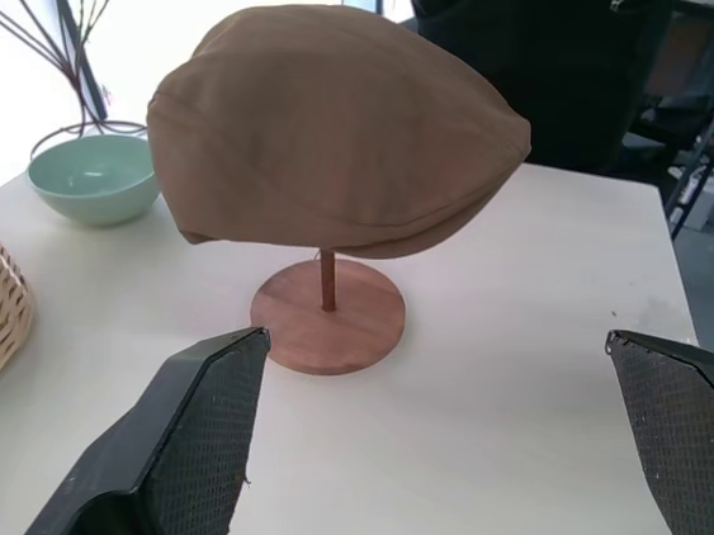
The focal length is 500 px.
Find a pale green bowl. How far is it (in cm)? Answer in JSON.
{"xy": [95, 180], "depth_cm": 54.6}
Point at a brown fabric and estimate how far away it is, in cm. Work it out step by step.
Pixel: (315, 126)
Edge pixels: (149, 113), (529, 148)
Apparent size = sqrt((529 - 149)^2 + (148 - 113)^2) = 382 px
Physical size: about 20.2 cm
Depth = focal length * physical size / apparent size = 500 * 20.2 / 382 = 26.4 cm
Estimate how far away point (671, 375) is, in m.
0.08
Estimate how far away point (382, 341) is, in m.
0.42
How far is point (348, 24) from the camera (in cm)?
28.5
